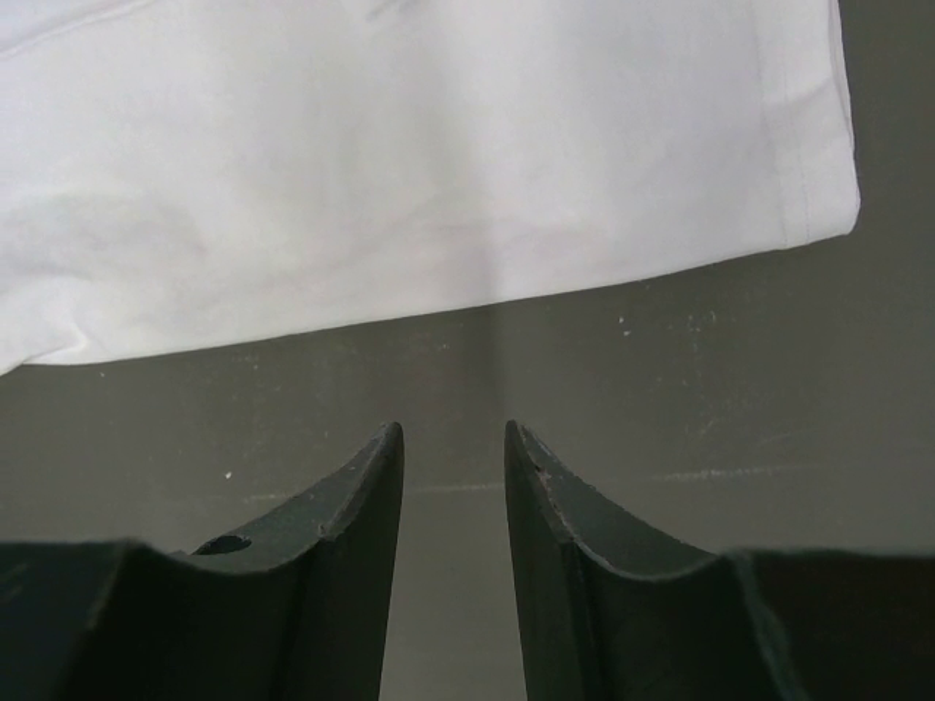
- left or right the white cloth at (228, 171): left
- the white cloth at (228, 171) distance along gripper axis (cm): 10.6
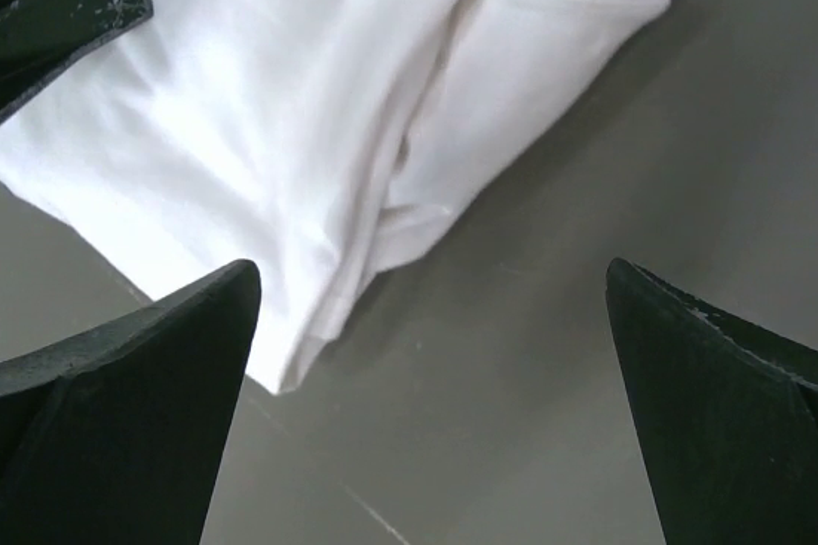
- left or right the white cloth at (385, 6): left
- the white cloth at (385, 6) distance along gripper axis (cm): 5.8
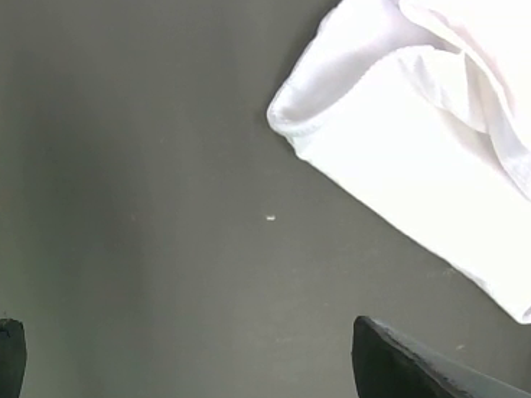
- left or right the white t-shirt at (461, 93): right
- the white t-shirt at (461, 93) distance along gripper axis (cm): 12.0
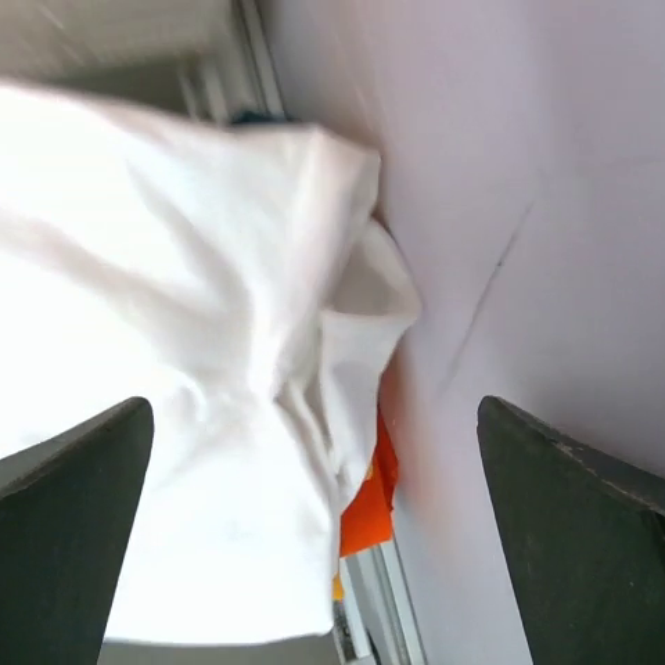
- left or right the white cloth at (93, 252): left
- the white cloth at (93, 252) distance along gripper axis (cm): 7.3
